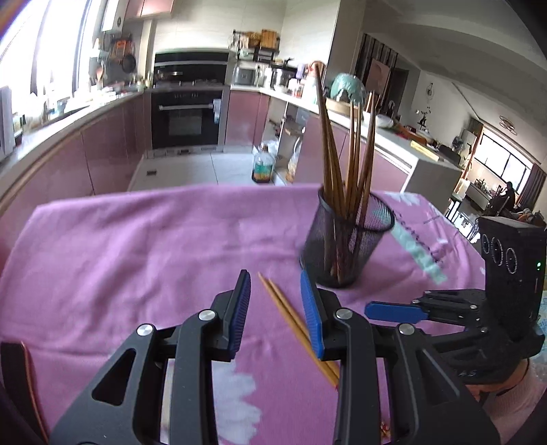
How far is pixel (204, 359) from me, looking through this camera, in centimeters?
5.6cm
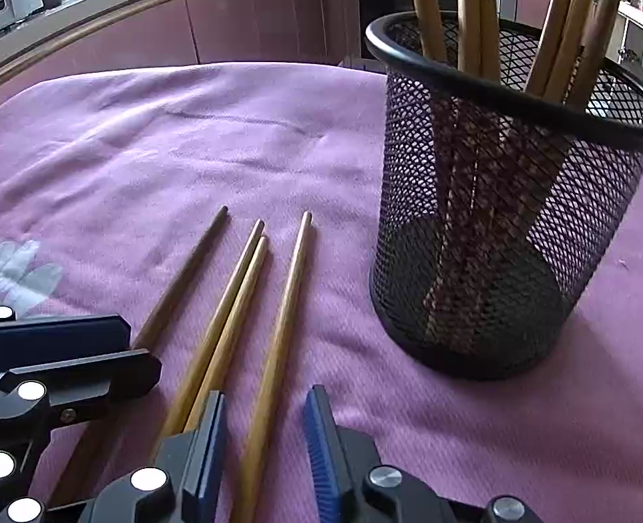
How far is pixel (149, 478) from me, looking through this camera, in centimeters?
7.0cm
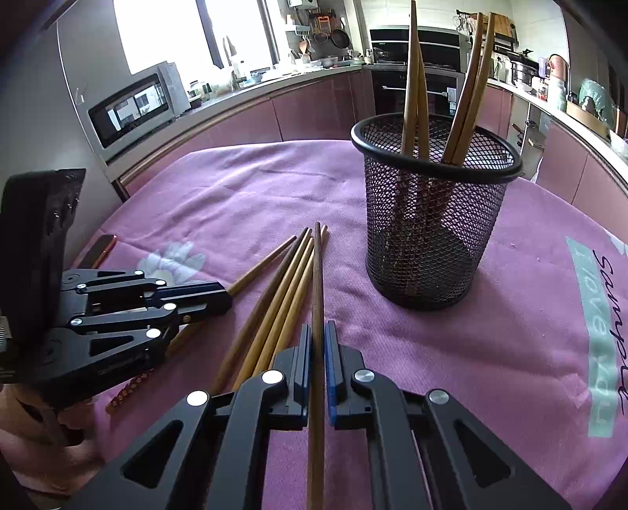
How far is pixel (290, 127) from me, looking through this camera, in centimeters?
100.3cm
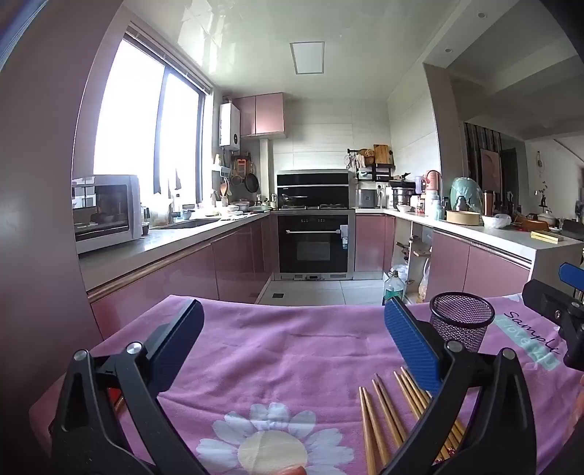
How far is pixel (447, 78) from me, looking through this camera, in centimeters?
131.2cm
